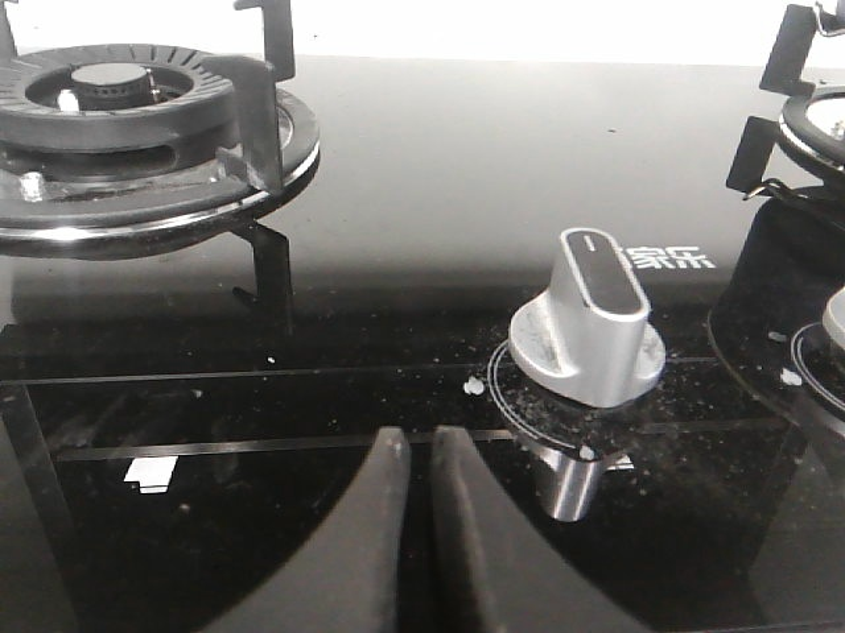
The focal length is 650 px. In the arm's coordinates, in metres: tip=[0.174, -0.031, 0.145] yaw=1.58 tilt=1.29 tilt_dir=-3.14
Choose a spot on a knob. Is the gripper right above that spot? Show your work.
Knob: pixel (585, 342)
Spot straight below the gripper: (413, 589)
Gap right in the picture: about 0.042 m
Gap up in the picture: about 0.051 m
Picture right, in the arm's axes = (cos(yaw), sin(yaw)) = (cos(1.58), sin(1.58)) = (-0.009, 1.000)
Picture up, in the arm's axes = (-sin(yaw), cos(yaw)) = (-1.000, -0.009)
Move = gap right * picture right + gap up * picture up = 0.042 * (-0.009, 1.000) + 0.051 * (-1.000, -0.009) = (-0.051, 0.042) m
Target = tip + move = (0.174, -0.031) + (-0.051, 0.042) = (0.123, 0.011) m
Distance to move = sqrt((-0.051)^2 + 0.042^2) = 0.066 m
Lined up (within 0.02 m)? 0.066 >= 0.02, so no
